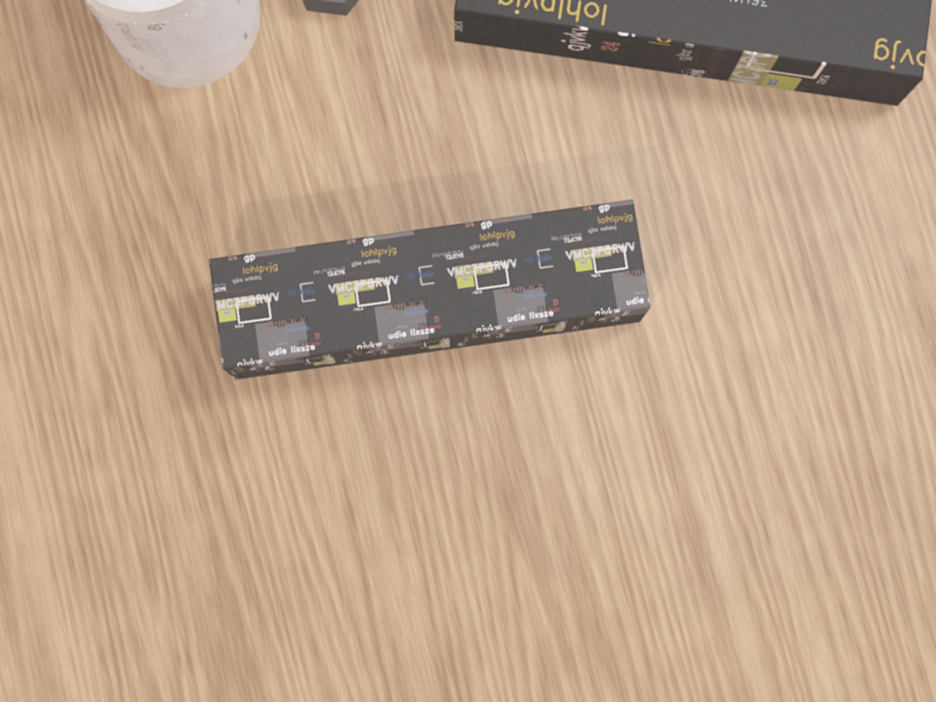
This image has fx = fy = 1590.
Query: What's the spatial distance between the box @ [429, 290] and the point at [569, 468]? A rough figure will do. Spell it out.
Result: Ten centimetres.
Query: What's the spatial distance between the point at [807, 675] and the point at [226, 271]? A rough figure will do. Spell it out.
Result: Thirty centimetres.
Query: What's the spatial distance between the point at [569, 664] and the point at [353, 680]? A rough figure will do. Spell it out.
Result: Nine centimetres.
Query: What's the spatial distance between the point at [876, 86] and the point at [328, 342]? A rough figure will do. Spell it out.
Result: Twenty-seven centimetres.
